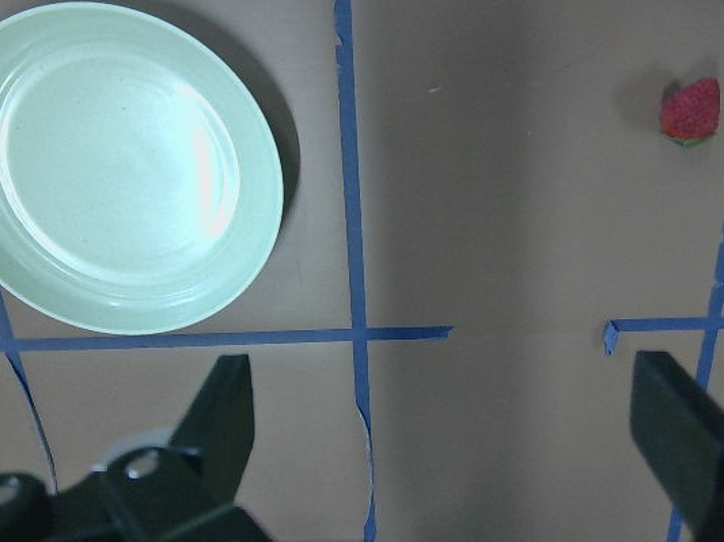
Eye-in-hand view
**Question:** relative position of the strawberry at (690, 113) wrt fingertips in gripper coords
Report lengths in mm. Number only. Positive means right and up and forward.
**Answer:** [+145, +53, +205]

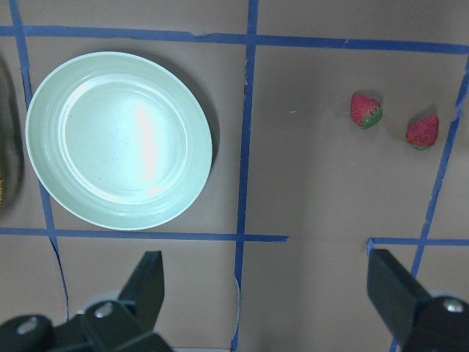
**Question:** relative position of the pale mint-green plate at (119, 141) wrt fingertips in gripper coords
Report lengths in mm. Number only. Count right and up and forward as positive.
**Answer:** [-153, +29, +234]

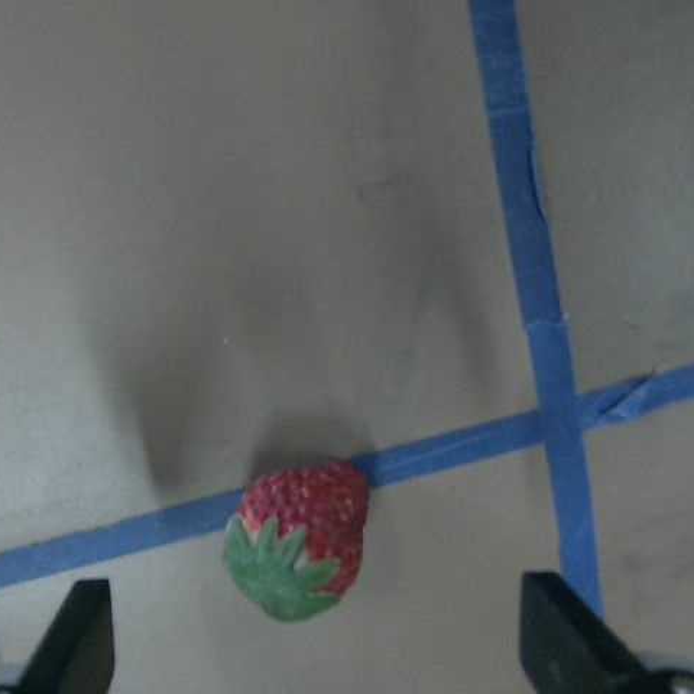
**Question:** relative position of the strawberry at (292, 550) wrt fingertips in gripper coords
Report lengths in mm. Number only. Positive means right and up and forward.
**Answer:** [-5, +17, -17]

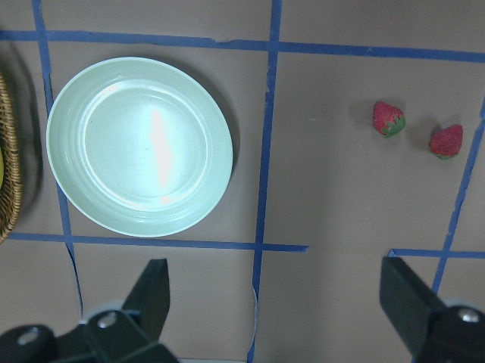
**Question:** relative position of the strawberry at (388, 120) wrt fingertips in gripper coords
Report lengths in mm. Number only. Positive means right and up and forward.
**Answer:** [+128, +56, +225]

